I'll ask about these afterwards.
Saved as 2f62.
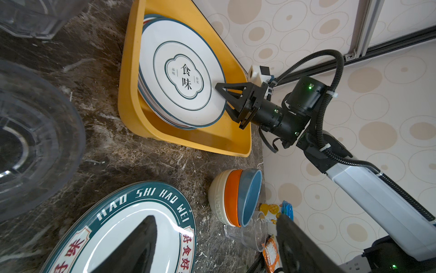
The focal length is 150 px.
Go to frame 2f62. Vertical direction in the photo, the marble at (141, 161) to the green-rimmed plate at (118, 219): down.
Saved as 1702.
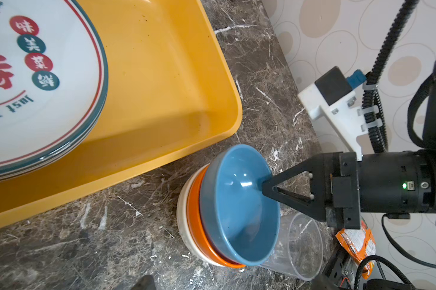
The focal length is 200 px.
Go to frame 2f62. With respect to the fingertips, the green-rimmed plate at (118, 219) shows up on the left side of the frame.
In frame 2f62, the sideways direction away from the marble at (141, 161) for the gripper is right.
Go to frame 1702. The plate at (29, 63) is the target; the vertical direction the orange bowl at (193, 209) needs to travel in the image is up.
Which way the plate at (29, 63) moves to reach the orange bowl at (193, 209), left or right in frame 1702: right.
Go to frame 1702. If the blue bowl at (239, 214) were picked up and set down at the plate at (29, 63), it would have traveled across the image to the left.
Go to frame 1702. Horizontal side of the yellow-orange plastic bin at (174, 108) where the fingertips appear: right
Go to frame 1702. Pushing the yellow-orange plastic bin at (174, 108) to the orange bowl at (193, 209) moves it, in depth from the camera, closer
